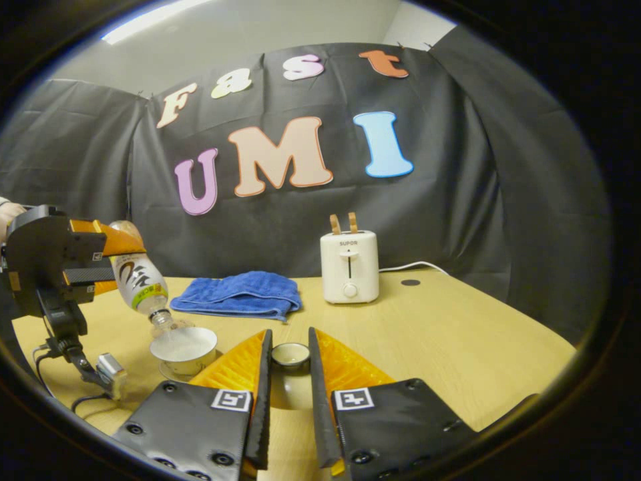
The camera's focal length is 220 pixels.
camera-to-spot at pixel (400, 286) distance: 55.1cm
the spot at pixel (371, 186) depth from viewpoint: 72.7cm
depth offset the wooden table seen at (452, 347) relative to the teacup lid seen at (290, 355): 11.5cm
sensor-to-spot at pixel (242, 282) distance: 49.6cm
nearer the camera, the spot at pixel (155, 109) or the spot at pixel (376, 277): the spot at pixel (376, 277)
